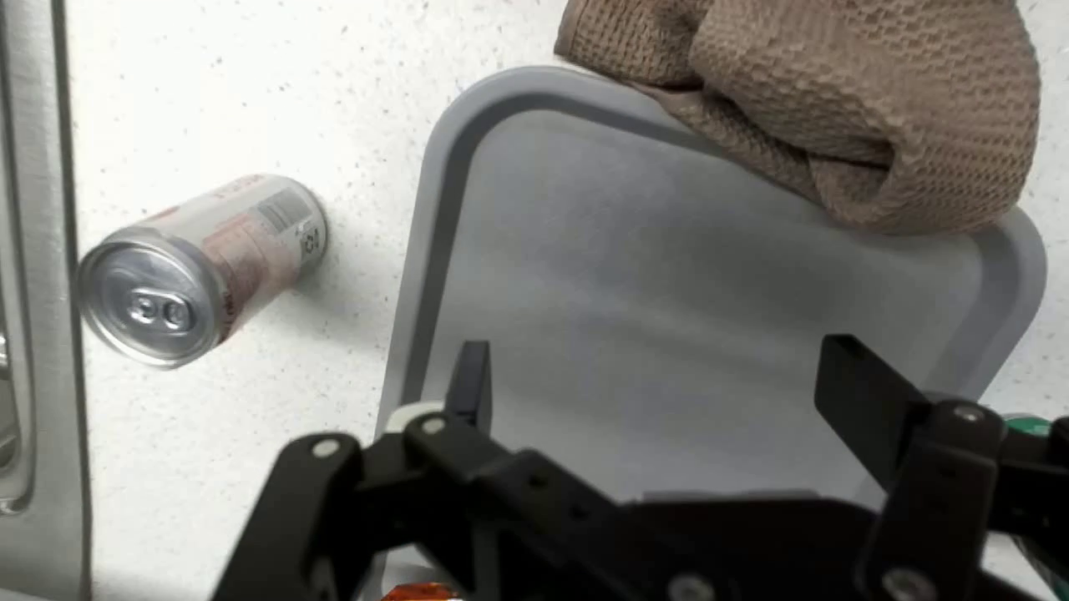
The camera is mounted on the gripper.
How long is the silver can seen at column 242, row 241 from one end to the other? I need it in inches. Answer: It comes to about 4.5 in.
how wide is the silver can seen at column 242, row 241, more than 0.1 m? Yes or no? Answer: no
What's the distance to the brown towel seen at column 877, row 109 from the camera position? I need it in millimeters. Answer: I'd estimate 198 mm.
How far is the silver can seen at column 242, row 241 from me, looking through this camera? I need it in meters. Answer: It's 0.250 m away.
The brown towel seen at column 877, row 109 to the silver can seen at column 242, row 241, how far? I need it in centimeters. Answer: Just about 24.0 cm.
